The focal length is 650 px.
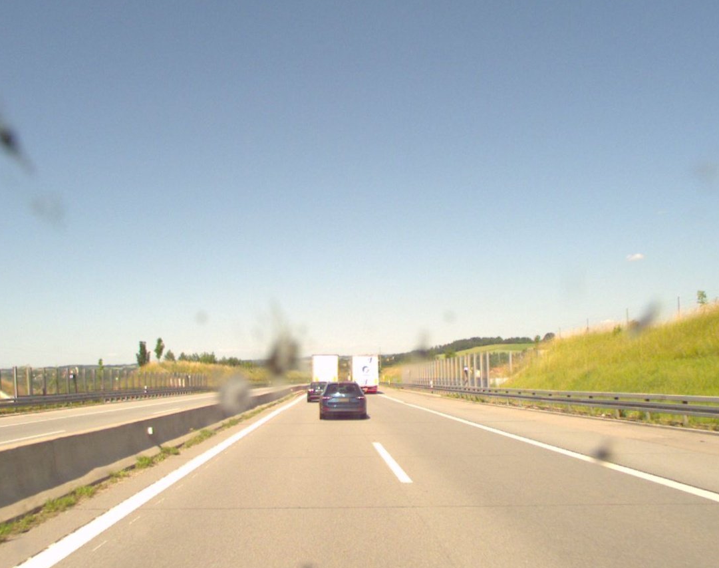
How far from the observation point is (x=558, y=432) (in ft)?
57.4

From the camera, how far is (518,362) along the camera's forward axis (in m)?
48.3

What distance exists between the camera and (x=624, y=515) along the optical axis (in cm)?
691

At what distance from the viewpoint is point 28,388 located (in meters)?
39.3

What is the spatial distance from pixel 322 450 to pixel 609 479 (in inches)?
238

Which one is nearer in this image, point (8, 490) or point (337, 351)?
point (8, 490)

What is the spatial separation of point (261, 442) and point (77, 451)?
668 centimetres

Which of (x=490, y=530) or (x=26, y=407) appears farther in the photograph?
(x=26, y=407)

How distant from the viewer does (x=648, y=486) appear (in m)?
8.77

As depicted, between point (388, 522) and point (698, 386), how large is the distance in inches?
740

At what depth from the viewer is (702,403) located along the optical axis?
793 inches

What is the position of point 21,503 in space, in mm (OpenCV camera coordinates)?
(-3819, 2430, 6730)

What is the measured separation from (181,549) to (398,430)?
13.4 m

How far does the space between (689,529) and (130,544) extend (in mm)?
5389

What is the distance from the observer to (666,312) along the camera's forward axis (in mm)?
31778

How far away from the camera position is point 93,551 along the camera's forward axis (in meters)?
5.40

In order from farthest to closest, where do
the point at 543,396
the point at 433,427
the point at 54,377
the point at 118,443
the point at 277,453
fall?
1. the point at 54,377
2. the point at 543,396
3. the point at 433,427
4. the point at 277,453
5. the point at 118,443

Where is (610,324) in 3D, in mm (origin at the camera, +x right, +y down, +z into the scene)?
(14327, 2542, 38446)

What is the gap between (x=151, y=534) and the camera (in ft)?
19.5

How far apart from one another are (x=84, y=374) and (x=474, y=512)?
4775 centimetres

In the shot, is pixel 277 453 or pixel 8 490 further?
pixel 277 453

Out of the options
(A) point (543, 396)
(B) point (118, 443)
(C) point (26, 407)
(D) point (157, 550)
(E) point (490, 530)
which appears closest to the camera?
(D) point (157, 550)

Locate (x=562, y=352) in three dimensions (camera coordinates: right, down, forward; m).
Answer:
(12.46, 4.37, 41.06)
